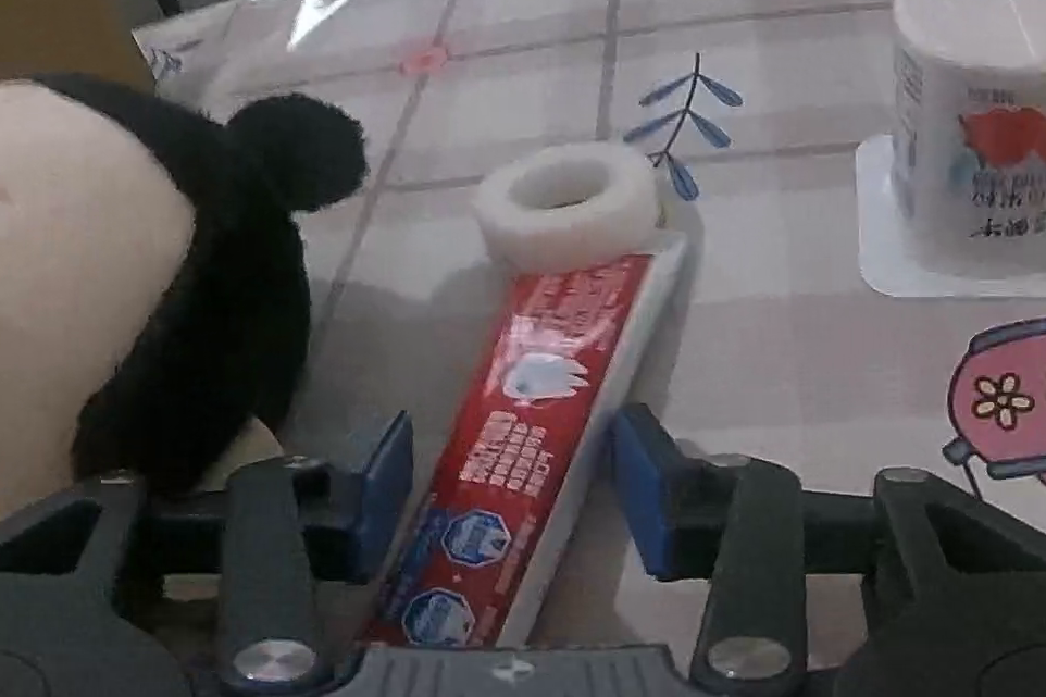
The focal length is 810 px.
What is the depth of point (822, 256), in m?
0.191
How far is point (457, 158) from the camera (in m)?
0.258
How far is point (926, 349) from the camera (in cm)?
16.2
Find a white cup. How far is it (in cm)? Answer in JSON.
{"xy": [993, 49], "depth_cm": 14.0}
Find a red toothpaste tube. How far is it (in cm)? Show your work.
Pixel: (521, 457)
Endpoints: (458, 411), (595, 468)
Apparent size = √((595 − 458)² + (468 − 411)²) = 148 px
Actual size ≈ 3.0 cm
Depth = focal length × actual size / apparent size = 810 × 3.0 / 148 = 16.4 cm
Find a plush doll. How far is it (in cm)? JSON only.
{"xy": [57, 279], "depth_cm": 11.9}
